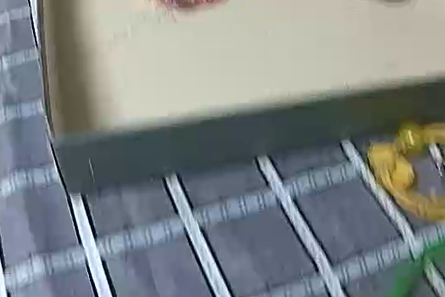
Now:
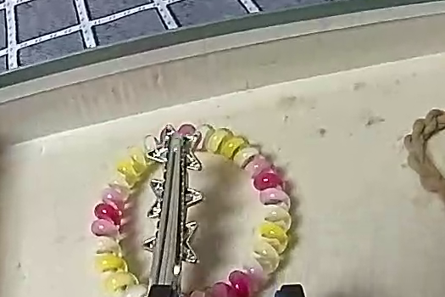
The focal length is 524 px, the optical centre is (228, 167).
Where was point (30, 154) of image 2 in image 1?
out of view
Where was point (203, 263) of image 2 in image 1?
out of view
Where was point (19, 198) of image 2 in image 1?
out of view
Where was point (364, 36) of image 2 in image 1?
out of view
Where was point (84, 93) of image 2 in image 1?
out of view
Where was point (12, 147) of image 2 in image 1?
out of view
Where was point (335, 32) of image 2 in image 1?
out of view
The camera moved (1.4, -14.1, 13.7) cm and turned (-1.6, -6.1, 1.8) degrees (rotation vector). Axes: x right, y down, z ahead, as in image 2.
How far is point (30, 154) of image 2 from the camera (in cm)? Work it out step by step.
In image 1: out of view, so can't triangulate
Depth by eye ≈ 18.9 cm
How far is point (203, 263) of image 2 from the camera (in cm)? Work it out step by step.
In image 1: out of view, so can't triangulate
Depth by eye ≈ 15.5 cm
